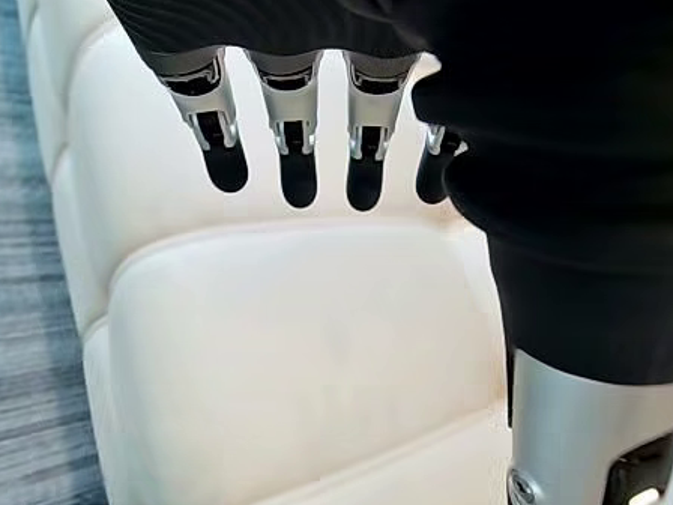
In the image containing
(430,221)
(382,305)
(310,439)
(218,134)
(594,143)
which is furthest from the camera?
(430,221)

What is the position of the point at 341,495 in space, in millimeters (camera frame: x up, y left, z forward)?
(-166, -4, 308)

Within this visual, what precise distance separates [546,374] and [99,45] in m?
0.437

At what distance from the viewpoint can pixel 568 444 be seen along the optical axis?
0.221ft

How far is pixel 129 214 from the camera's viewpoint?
359 mm

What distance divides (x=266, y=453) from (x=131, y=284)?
162mm

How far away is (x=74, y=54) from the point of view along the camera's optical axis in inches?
16.61

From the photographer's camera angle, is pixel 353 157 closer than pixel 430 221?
Yes

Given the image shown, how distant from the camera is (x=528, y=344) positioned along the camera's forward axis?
0.219 feet

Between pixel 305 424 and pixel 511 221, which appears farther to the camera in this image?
pixel 305 424

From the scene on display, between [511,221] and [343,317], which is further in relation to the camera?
[343,317]

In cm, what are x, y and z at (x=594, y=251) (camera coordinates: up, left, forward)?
(0.0, -2.9, 5.4)

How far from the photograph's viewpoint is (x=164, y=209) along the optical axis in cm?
35.2

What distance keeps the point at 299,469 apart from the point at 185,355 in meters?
0.112

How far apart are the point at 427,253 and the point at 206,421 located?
24.8 cm

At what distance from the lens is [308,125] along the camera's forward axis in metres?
0.168

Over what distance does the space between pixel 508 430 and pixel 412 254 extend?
0.596ft

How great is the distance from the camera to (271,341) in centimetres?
33.1

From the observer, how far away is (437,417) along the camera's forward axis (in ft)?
1.233

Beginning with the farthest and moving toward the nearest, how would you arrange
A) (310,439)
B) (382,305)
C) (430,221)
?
(430,221)
(382,305)
(310,439)

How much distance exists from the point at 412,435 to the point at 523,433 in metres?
0.304

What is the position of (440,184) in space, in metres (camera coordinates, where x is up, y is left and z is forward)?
(0.022, -0.035, 0.158)

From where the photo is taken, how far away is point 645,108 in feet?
0.154
